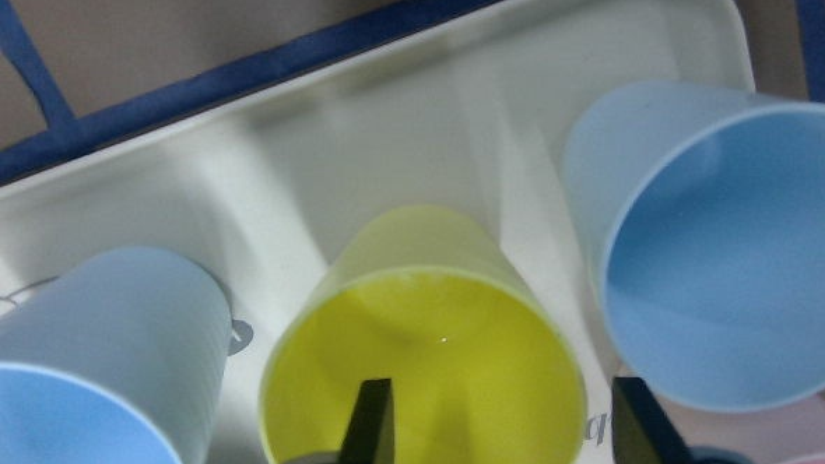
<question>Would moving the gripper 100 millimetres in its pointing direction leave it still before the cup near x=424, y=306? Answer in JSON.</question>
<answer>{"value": false}</answer>
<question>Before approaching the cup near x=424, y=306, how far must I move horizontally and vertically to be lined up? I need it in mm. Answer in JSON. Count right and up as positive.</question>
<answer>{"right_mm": -22, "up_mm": 7}</answer>
